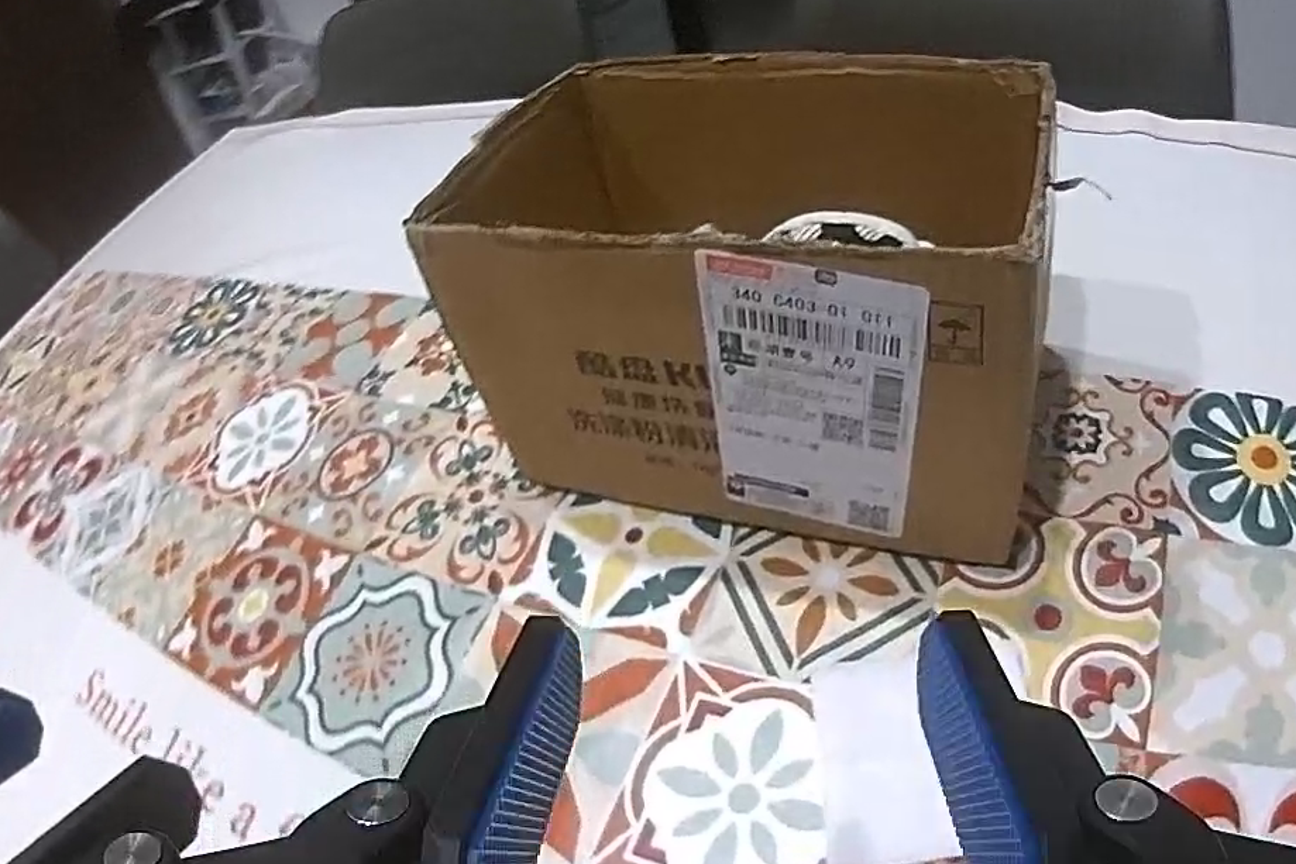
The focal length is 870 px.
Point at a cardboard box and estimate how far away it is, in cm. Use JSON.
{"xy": [619, 200], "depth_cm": 45.0}
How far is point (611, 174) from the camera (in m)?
0.440
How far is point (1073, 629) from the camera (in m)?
0.311
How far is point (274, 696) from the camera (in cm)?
34.7
